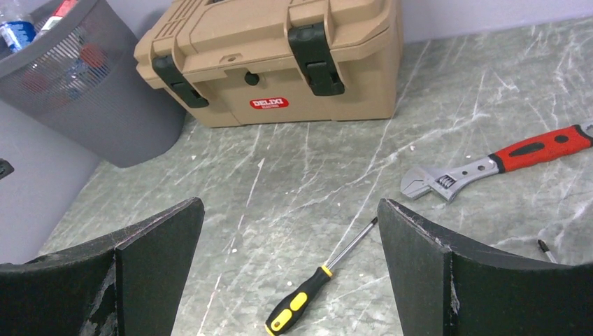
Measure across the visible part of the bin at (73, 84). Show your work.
True size ≈ 31.1 cm
Edge pixels: (45, 34), (133, 165)
Apparent size = √((133 − 45)² + (165 − 34)²) = 158 px
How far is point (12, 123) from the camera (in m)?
0.640
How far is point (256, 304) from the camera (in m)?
0.411
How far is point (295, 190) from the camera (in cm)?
49.5
